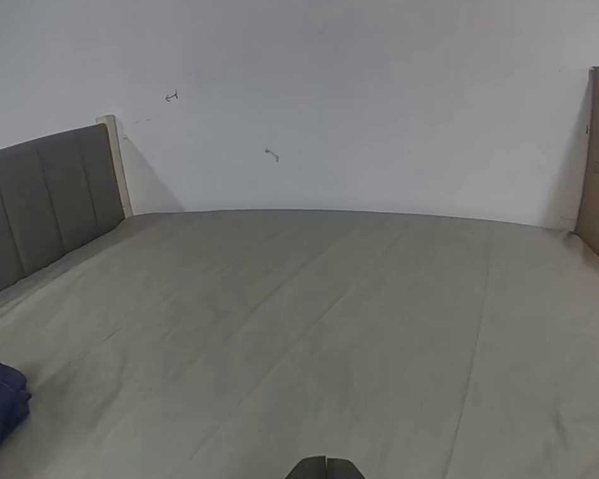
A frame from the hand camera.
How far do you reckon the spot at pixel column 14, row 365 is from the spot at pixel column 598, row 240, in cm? About 127.2 cm.
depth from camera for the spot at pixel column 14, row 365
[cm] About 43.1 cm.
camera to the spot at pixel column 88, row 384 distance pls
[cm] About 38.9 cm.
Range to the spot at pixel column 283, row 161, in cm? About 108.5 cm.
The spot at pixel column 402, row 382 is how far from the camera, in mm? About 364 mm.
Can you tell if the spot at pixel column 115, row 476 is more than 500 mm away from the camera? No.
